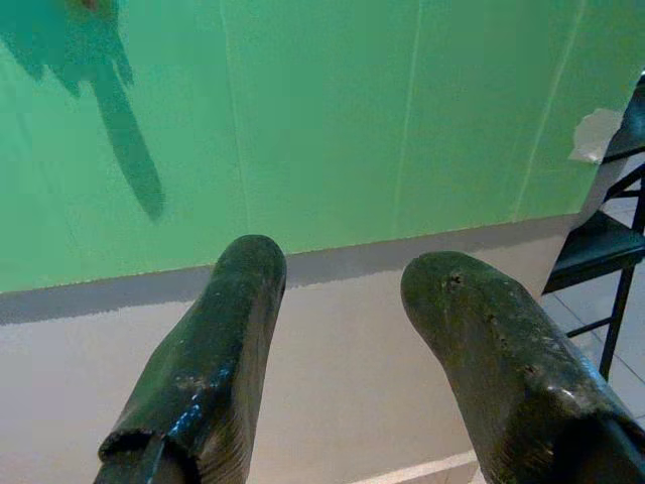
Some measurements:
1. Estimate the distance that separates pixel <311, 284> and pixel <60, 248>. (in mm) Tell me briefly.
The estimated distance from pixel <60, 248> to pixel <311, 284> is 195 mm.
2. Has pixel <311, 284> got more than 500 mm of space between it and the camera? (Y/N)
N
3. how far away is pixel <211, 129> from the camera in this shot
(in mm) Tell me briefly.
In camera coordinates, pixel <211, 129> has a depth of 254 mm.
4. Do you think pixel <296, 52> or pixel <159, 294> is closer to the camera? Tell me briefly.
In the comparison between pixel <296, 52> and pixel <159, 294>, the closer to the camera is pixel <296, 52>.
